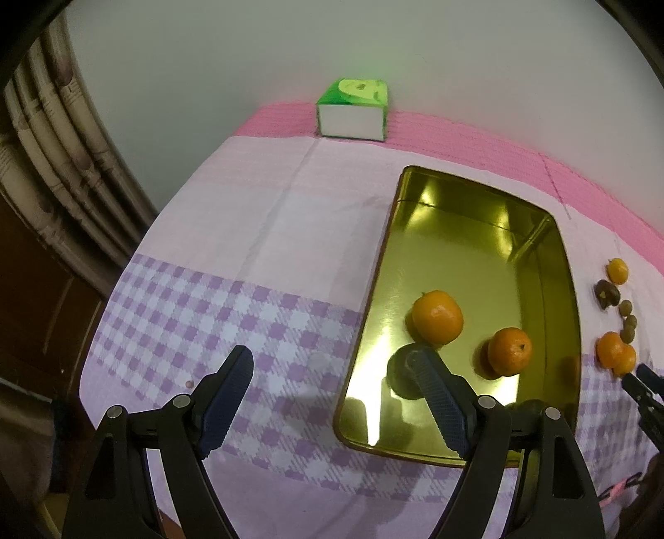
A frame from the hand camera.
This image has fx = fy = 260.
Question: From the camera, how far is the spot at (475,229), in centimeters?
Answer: 23.6 centimeters.

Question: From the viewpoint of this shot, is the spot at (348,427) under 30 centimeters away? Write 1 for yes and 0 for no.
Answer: 1

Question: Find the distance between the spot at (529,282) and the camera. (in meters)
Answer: 0.203 meters.

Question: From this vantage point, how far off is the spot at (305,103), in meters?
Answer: 0.405 meters.

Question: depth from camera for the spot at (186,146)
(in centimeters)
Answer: 54.9 centimeters.

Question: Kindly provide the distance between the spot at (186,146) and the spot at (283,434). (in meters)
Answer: 0.724 meters.

